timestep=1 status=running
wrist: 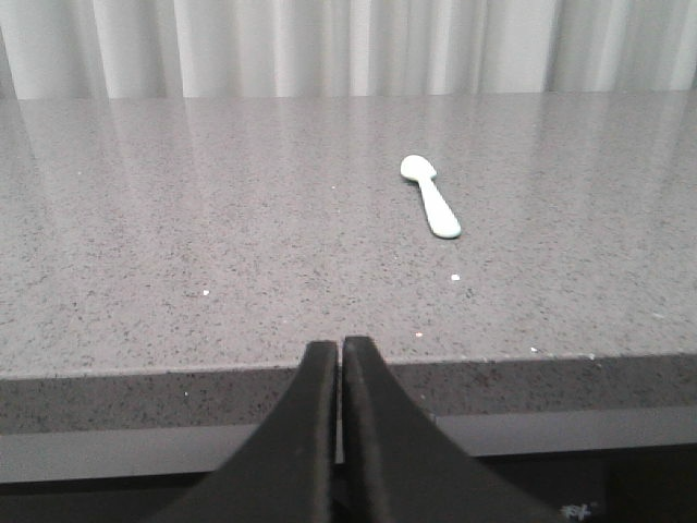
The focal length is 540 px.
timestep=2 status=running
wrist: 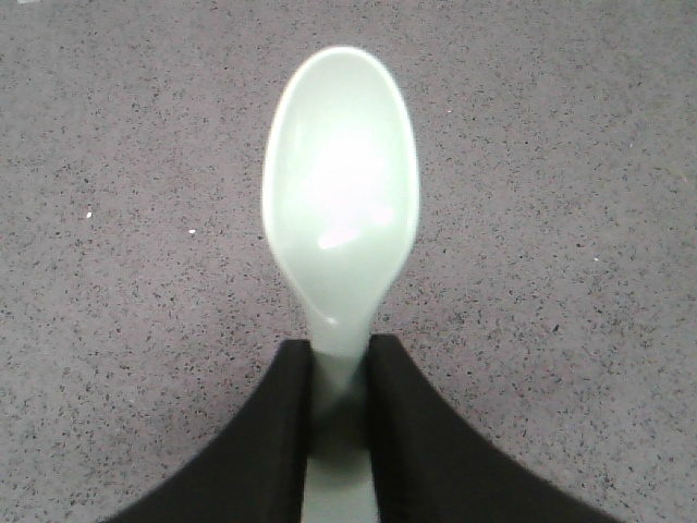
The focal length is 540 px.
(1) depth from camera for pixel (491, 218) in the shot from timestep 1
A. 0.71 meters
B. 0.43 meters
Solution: B
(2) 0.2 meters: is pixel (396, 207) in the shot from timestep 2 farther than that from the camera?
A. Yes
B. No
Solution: B
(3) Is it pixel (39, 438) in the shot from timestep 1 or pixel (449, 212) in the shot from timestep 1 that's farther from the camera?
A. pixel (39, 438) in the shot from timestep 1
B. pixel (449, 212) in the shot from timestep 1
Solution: B
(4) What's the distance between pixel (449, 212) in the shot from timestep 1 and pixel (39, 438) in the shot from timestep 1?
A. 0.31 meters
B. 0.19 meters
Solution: A
